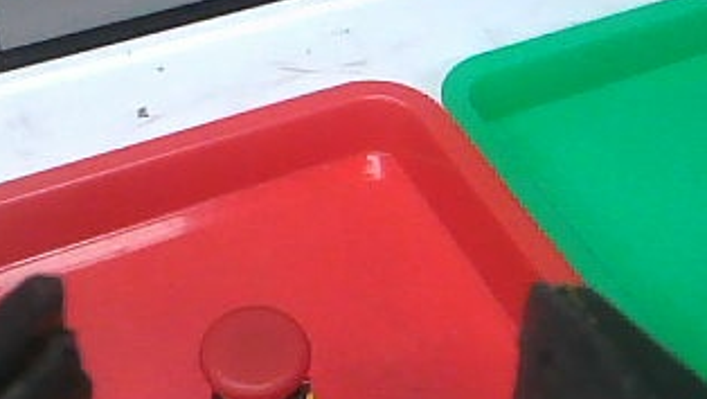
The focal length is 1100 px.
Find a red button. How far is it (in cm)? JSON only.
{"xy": [255, 346], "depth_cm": 37.9}
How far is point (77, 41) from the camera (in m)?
0.619
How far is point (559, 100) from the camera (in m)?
0.589
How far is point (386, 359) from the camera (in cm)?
46.6
